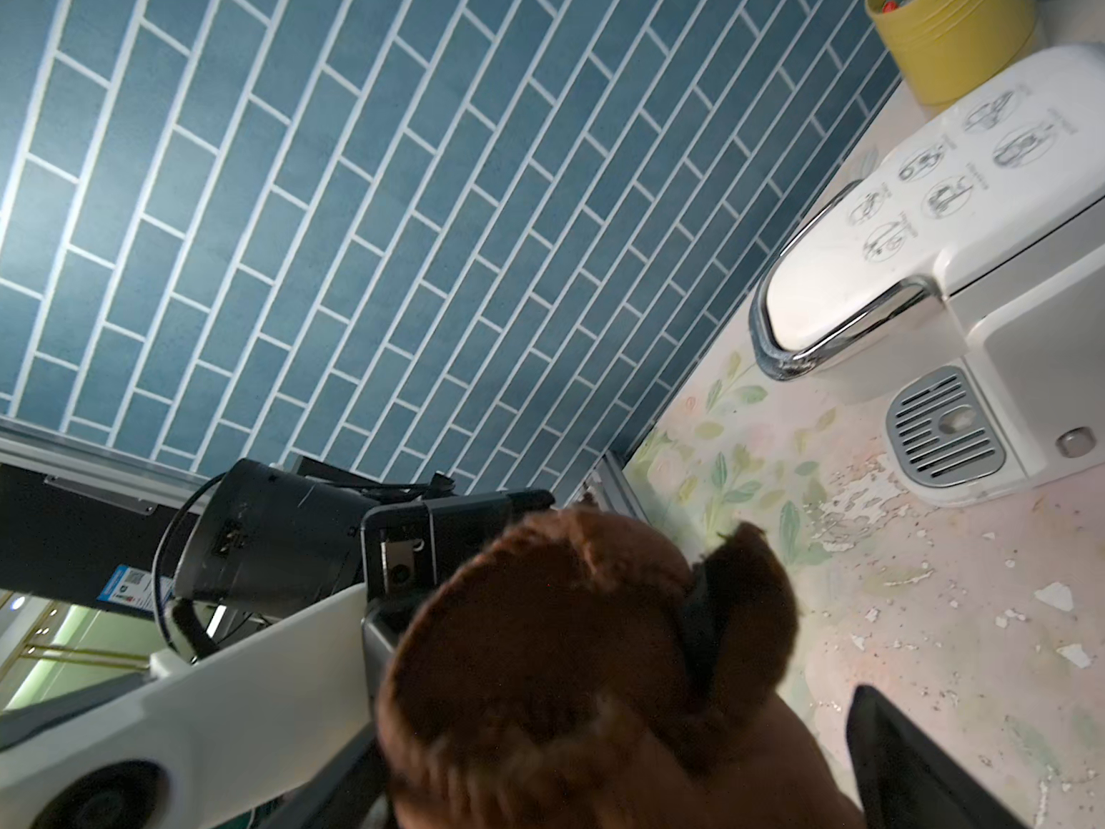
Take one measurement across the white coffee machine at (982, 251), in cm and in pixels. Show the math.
True size: about 24.5 cm
Opposite edges: (929, 122), (1074, 472)
Apparent size = sqrt((1074 - 929)^2 + (472 - 122)^2) = 379 px
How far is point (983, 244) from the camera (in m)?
0.220
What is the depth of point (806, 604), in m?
0.465
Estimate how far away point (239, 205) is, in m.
0.518
